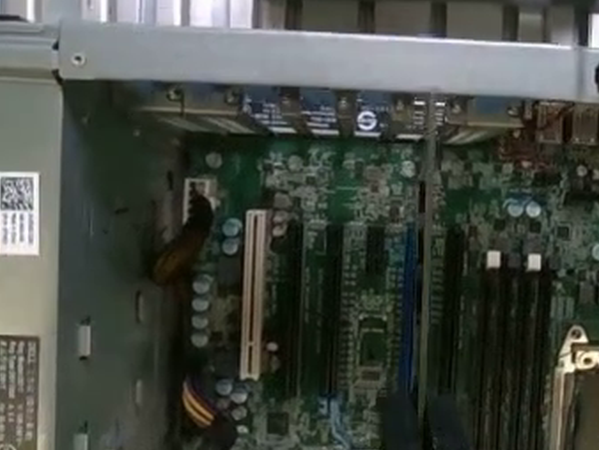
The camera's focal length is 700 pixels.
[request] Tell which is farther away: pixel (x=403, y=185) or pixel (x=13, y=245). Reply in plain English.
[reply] Pixel (x=403, y=185) is farther.
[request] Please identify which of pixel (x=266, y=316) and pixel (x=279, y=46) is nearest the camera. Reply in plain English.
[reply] Pixel (x=279, y=46).
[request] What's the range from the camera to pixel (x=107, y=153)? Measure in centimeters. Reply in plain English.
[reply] Approximately 26.3 cm.
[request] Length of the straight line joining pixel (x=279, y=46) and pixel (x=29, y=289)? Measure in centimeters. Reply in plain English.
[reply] About 10.9 cm, straight-line.
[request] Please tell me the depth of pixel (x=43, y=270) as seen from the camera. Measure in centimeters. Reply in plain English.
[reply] It's about 22.5 cm away.
